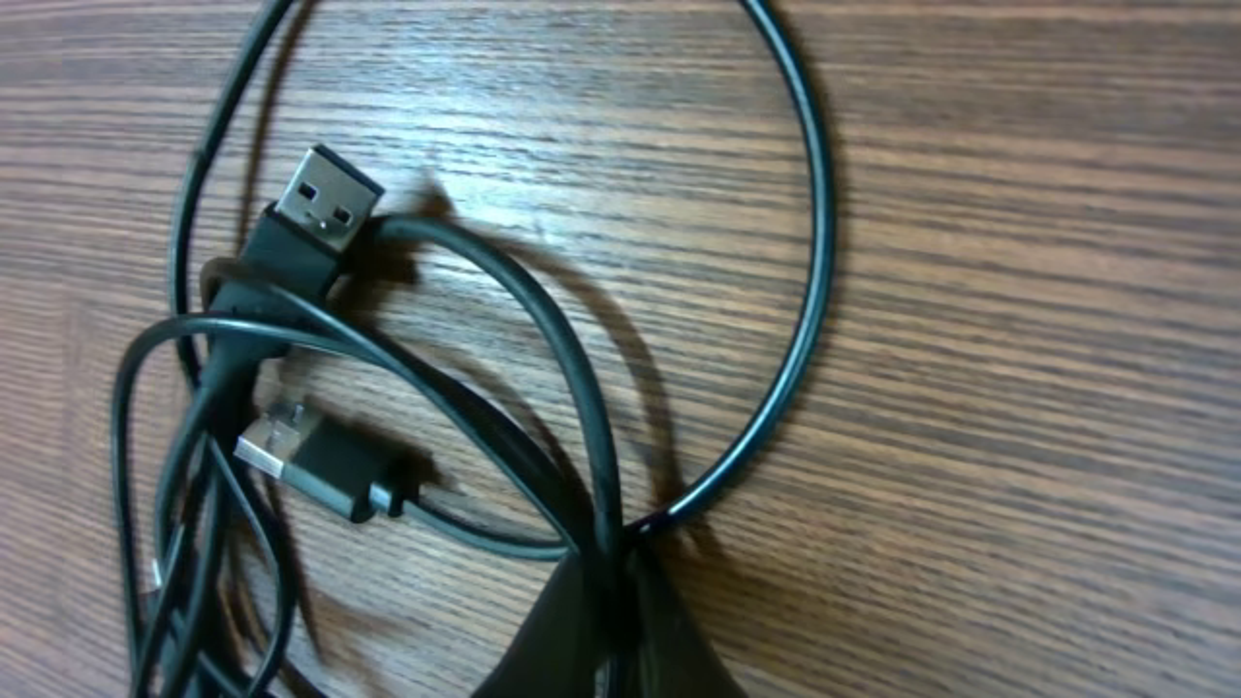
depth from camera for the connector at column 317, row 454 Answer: 0.108 m
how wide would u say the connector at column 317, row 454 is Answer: 0.013 m
